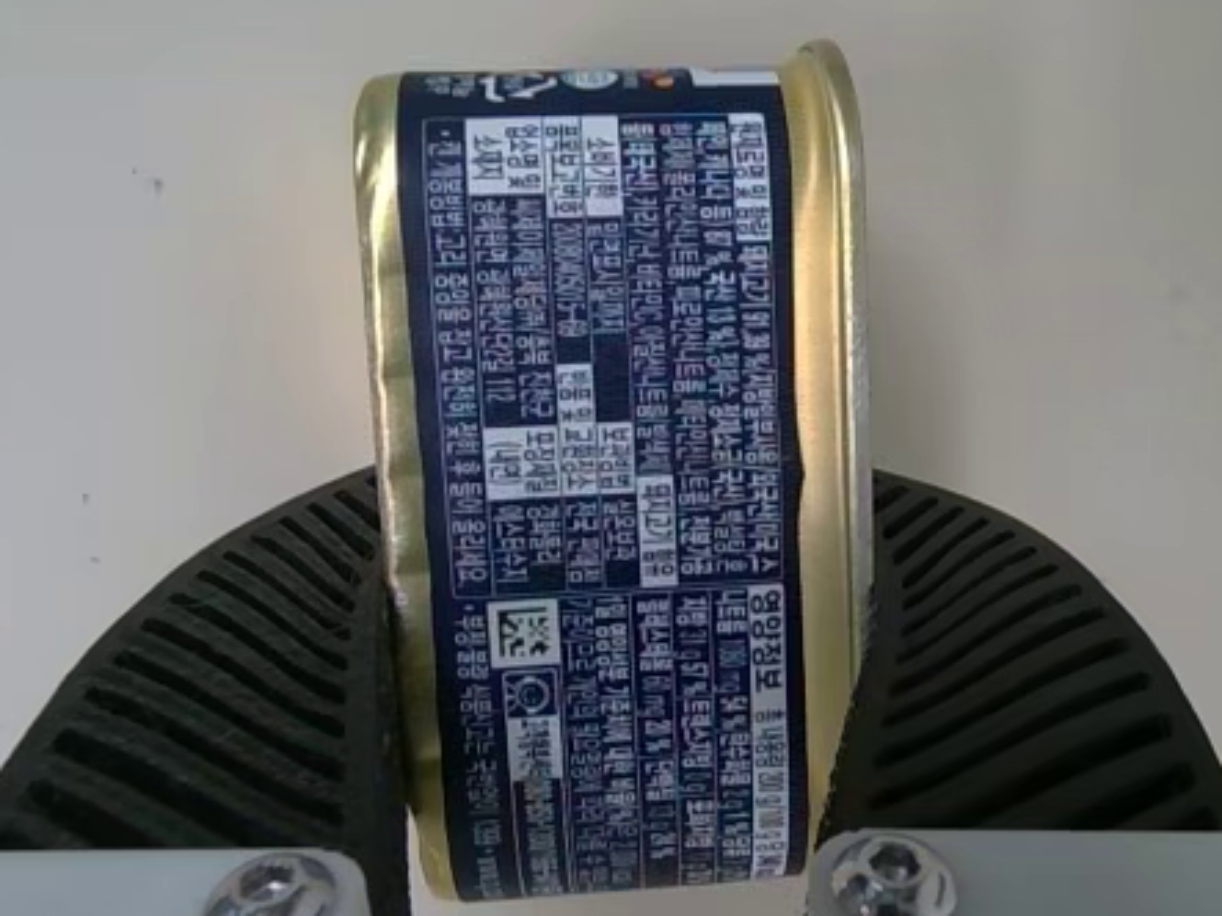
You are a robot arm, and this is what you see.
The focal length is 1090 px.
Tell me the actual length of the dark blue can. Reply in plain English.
The span of the dark blue can along its longest direction is 78mm.

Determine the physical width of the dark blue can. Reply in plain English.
The dark blue can has a width of 45mm.

